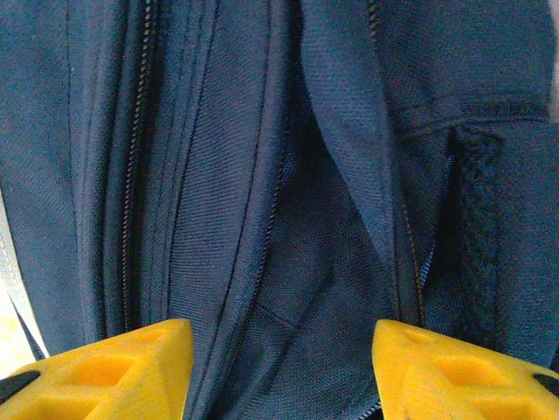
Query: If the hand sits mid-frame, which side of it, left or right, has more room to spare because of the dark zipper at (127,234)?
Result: right
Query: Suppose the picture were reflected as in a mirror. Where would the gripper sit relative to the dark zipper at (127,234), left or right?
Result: left
